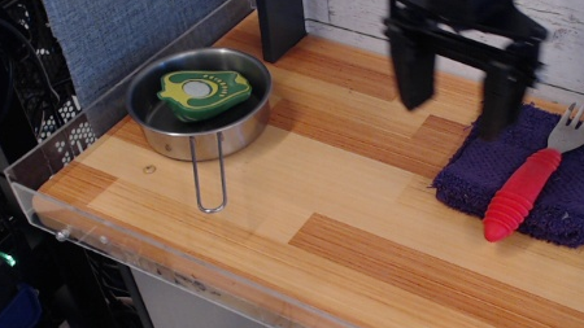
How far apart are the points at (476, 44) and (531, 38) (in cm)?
4.1
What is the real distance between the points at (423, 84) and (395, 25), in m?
0.044
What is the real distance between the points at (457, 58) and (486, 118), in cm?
3.6
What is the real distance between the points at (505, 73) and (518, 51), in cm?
1.3
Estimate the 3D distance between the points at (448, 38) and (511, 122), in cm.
5.9
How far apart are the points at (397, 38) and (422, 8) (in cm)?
2.5
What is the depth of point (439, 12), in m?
0.413
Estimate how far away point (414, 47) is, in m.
0.445
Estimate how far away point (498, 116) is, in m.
0.420
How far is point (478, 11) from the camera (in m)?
0.405
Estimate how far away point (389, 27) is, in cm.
43.8
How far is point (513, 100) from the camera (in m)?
0.437
